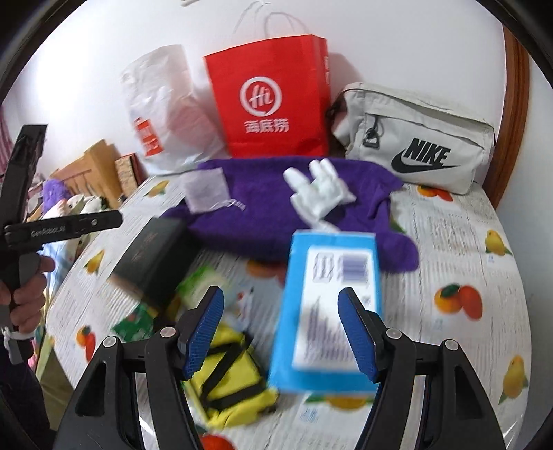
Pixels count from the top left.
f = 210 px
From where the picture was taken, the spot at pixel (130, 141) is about 667 mm away.
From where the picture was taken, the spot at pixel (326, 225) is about 252 mm away.
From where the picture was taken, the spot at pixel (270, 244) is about 258 mm away.
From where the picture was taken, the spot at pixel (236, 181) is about 418 mm away.
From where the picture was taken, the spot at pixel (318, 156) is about 382 mm away.
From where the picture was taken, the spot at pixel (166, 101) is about 333 mm away.
